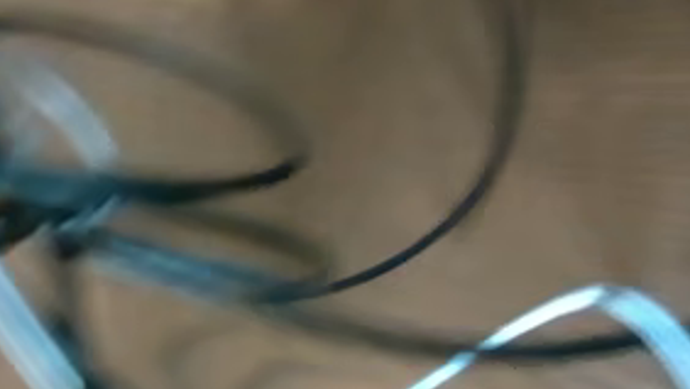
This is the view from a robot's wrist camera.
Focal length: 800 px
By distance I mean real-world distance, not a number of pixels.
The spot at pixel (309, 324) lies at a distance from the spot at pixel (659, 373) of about 19.5 centimeters.
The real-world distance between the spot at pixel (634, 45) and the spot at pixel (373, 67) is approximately 14.4 centimeters.
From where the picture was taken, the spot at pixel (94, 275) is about 62.4 centimeters away.
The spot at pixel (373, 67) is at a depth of 37.7 centimeters.
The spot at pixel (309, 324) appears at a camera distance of 39.4 centimeters.
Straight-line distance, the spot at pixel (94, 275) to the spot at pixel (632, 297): 46.7 centimeters.
